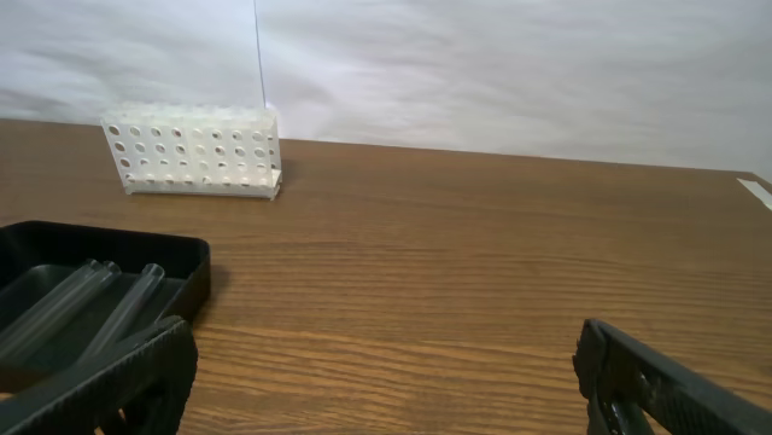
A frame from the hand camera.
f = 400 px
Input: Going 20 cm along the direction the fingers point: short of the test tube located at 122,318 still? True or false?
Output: false
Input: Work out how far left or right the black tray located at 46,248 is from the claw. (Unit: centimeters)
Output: left: 31.2
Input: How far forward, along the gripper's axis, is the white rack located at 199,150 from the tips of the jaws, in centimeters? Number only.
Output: 33.0
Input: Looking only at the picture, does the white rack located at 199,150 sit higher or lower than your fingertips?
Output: higher
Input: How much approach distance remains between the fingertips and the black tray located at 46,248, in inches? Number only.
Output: 7.3
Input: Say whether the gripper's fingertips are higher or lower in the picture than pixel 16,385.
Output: higher
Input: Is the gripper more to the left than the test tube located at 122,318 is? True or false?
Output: false
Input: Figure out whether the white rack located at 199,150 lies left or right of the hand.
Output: left
